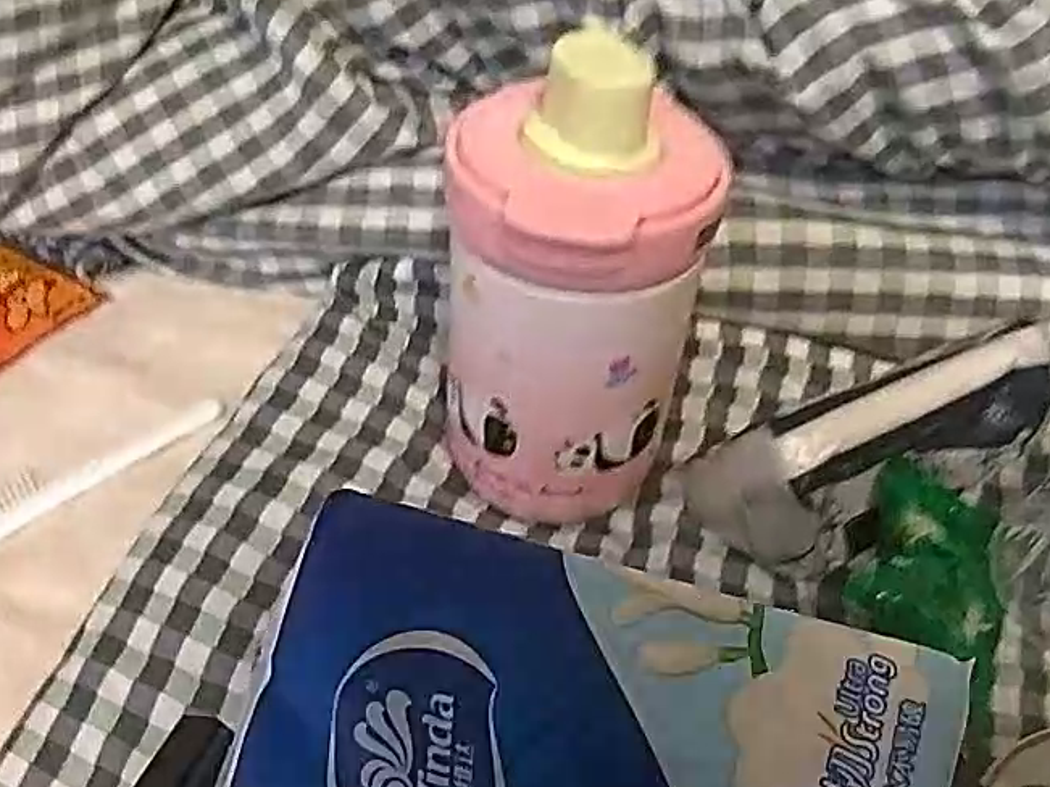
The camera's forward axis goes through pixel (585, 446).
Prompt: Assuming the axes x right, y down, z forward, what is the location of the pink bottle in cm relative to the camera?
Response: (0.9, -7.5, 26.2)

